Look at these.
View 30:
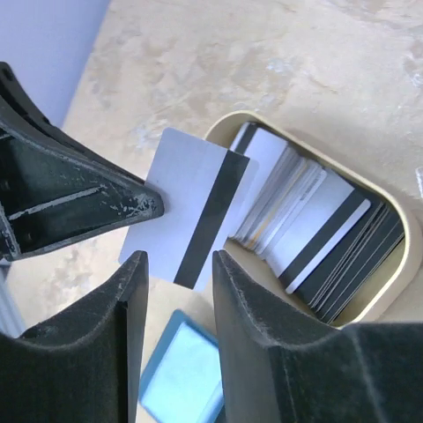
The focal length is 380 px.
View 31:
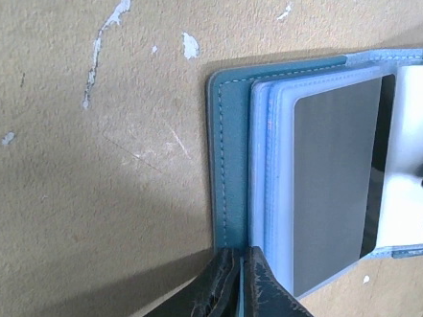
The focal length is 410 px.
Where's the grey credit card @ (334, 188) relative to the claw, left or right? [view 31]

Right.

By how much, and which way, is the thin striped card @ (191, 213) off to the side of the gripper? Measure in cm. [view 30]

Right 0.6 cm.

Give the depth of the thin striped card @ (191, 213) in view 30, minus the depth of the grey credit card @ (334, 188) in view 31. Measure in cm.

4.2 cm.

